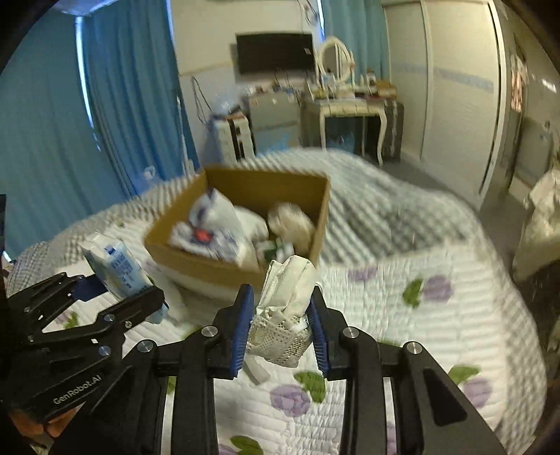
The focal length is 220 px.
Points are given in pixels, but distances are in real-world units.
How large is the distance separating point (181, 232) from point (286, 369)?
0.220 m

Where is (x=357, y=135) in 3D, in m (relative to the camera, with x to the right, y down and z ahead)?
(0.887, -1.118, 2.150)

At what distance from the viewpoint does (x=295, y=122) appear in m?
1.694

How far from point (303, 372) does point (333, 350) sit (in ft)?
0.633

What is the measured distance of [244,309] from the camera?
0.303 ft

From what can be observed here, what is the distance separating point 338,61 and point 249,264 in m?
2.334

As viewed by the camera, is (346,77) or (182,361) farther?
(346,77)

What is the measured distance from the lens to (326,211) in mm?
293

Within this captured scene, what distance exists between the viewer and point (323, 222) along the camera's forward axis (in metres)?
0.270

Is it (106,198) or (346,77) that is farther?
(346,77)

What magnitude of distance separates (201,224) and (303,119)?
1.916 metres

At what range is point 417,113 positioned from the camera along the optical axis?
169.1cm

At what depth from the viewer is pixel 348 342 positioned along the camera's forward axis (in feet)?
0.227

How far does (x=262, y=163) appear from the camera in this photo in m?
0.579

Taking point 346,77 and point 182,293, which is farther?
point 346,77

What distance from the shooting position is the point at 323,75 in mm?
1675

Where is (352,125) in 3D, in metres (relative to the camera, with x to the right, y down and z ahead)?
(0.809, -1.199, 2.066)

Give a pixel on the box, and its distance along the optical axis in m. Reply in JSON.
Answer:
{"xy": [245, 274], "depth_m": 0.214}
